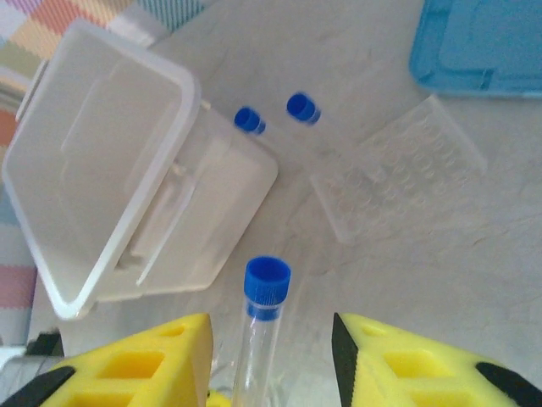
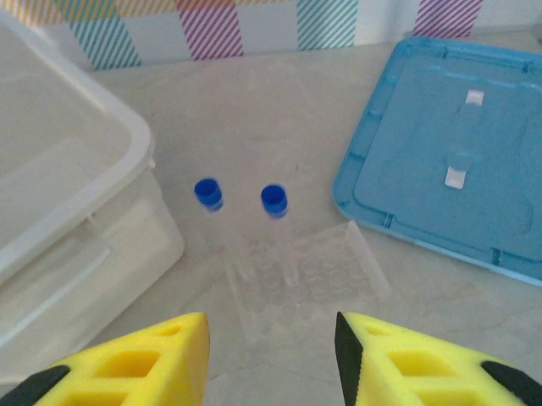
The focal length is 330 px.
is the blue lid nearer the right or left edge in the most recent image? Right
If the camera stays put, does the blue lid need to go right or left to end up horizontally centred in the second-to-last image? Left
